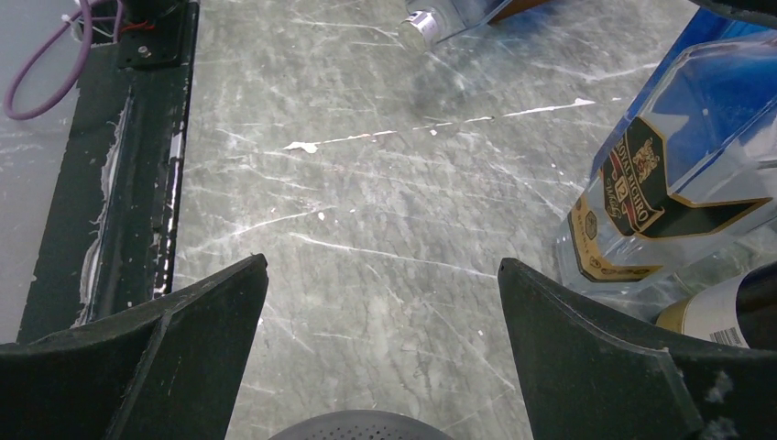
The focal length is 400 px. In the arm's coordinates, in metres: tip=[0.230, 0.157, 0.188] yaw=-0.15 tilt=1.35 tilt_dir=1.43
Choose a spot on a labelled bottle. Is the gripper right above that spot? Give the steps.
Labelled bottle: pixel (441, 18)
Going straight down, the gripper lands at: (394, 349)
Error right in the picture ~ 0.044 m
Error up in the picture ~ 0.279 m
Picture right, in the arm's axes = (cos(yaw), sin(yaw)) = (cos(-0.15), sin(-0.15)) = (0.989, -0.149)
Picture up, in the arm's axes = (-sin(yaw), cos(yaw)) = (0.149, 0.989)
Move = error right * picture right + error up * picture up = 0.044 * (0.989, -0.149) + 0.279 * (0.149, 0.989) = (0.085, 0.269) m
Target = tip + move = (0.230, 0.157) + (0.085, 0.269) = (0.315, 0.426) m
Distance to move = sqrt(0.085**2 + 0.269**2) = 0.282 m
Lined up (within 0.02 m)? 0.282 >= 0.02, so no
